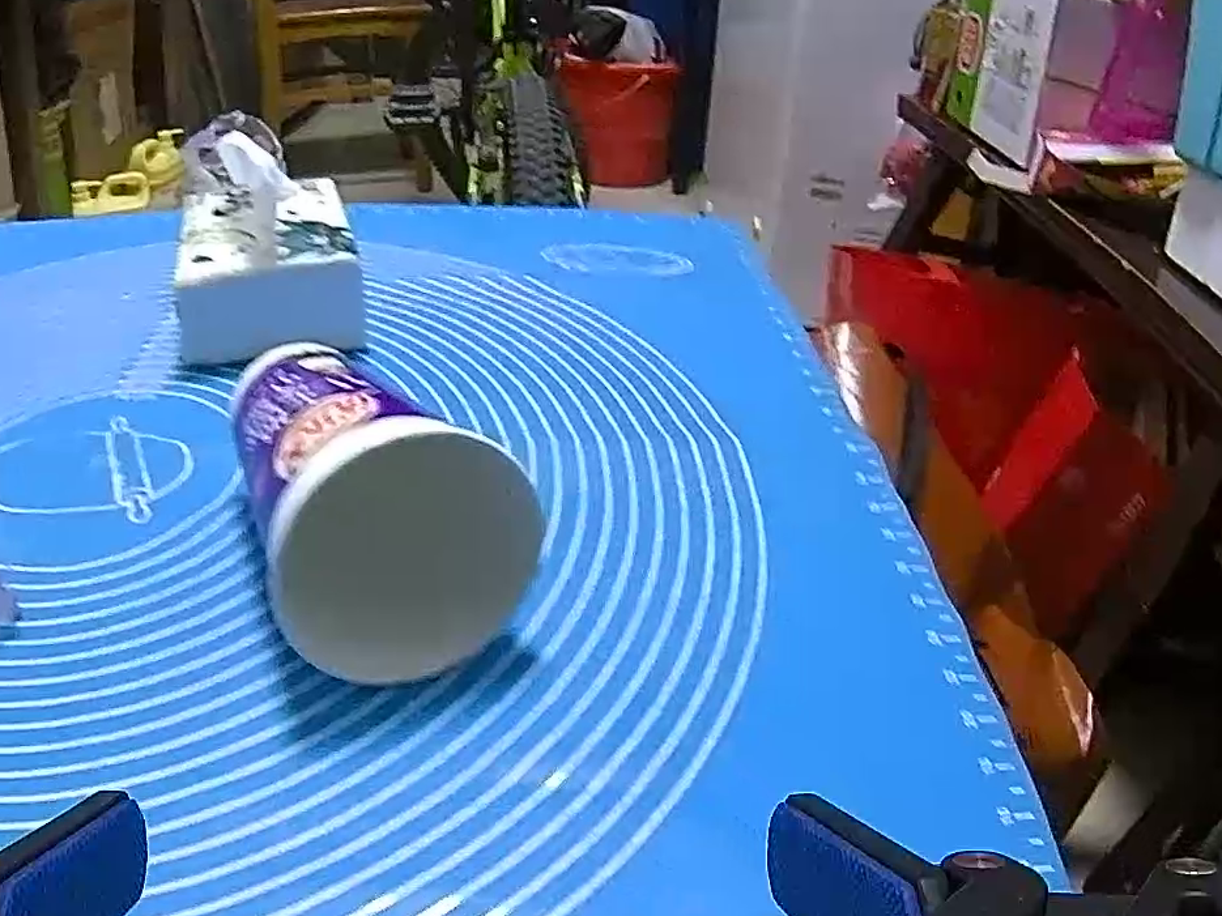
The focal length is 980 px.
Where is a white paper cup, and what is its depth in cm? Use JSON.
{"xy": [397, 523], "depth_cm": 26.3}
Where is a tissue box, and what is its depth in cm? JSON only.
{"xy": [267, 275], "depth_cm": 42.7}
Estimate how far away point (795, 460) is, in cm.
39.4
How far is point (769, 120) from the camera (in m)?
1.425
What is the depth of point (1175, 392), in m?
0.742
